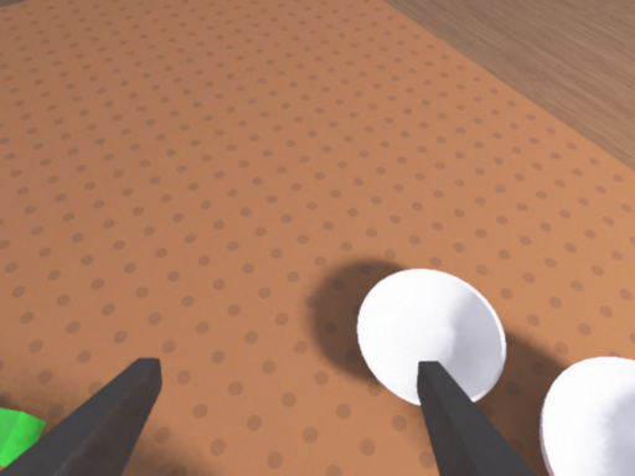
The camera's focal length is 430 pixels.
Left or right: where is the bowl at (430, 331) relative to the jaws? My answer: right.
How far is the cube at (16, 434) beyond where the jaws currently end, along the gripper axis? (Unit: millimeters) It's 153 mm.
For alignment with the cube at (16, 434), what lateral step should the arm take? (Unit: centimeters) Close to 22.6 cm left.
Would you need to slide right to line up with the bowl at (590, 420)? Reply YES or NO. YES
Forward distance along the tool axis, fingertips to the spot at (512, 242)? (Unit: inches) 13.4 in ahead.
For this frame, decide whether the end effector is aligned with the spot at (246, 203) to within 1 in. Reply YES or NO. NO
